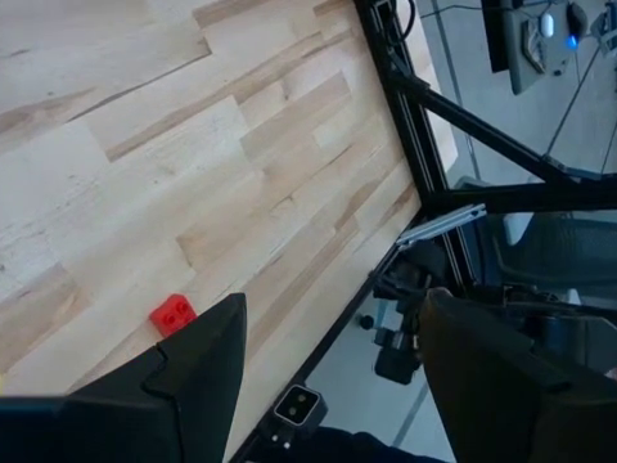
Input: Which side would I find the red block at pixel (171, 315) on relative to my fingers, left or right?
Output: Left.
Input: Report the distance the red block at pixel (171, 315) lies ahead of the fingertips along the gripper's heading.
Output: 231 mm.
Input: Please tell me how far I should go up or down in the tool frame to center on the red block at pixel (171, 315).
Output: 141 mm down.
